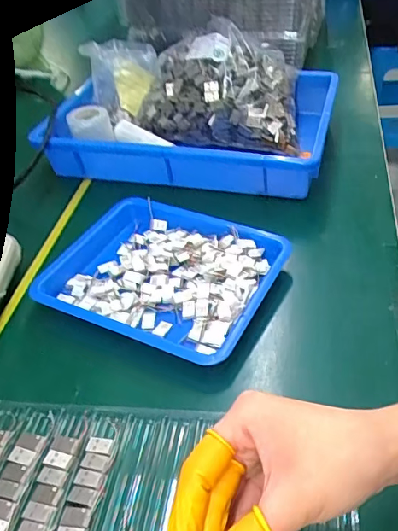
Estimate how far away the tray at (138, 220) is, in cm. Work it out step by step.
Edge pixels: (29, 296), (290, 246)
True size ≈ 26.9 cm
Apparent size = sqrt((290 - 29)^2 + (296 - 246)^2) = 266 px
Focal length ≈ 480 px
Distance = focal length * true size / apparent size = 480 * 26.9 / 266 = 48.5 cm
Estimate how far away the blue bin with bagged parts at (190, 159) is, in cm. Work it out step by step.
Edge pixels: (58, 109), (326, 136)
True size ≈ 36.3 cm
Apparent size = sqrt((326 - 58)^2 + (136 - 109)^2) = 269 px
Distance = focal length * true size / apparent size = 480 * 36.3 / 269 = 64.8 cm
